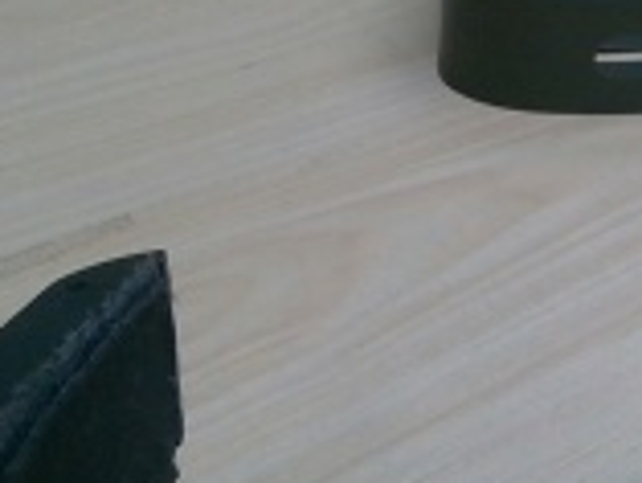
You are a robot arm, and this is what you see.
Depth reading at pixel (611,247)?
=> I'd estimate 0.226 m.
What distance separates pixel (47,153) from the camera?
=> About 0.278 m from the camera.
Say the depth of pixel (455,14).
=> Pixel (455,14) sits about 0.270 m away.
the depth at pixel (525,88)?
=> The depth is 0.268 m.
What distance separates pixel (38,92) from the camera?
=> Estimated at 0.302 m.
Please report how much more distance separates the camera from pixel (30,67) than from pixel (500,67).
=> Close to 0.046 m.
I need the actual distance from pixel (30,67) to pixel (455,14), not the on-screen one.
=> 0.145 m or so.
